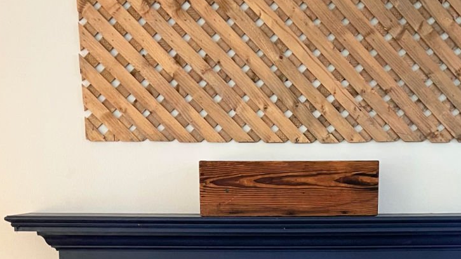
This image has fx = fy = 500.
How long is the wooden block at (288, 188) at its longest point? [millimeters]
479 mm.

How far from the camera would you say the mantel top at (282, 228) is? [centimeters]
136.1 cm.

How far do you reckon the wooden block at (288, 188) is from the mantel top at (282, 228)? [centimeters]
11.1 cm.

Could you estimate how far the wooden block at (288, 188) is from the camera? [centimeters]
135.5 cm.

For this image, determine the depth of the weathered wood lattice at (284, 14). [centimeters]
144.2 cm.

